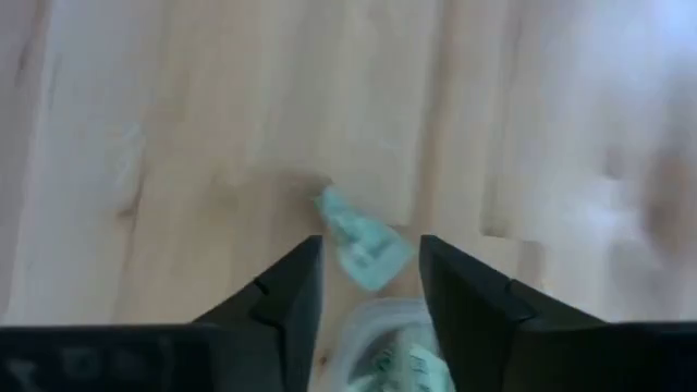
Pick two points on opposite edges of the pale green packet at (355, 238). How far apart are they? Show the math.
Physical span ≈ 5.7 cm
Edge pixels: (314, 202), (396, 274)
Apparent span = √((396 - 314)² + (274 - 202)²) = 109 px
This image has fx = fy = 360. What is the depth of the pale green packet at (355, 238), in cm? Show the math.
Depth = focal length × physical span / apparent span = 360 × 5.7 / 109 = 18.8 cm
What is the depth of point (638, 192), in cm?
21.9
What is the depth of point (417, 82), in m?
0.19
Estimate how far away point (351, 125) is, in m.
0.18
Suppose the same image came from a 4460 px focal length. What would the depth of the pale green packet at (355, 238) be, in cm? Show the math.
Depth = focal length × physical span / apparent span = 4460 × 5.7 / 109 = 233.2 cm
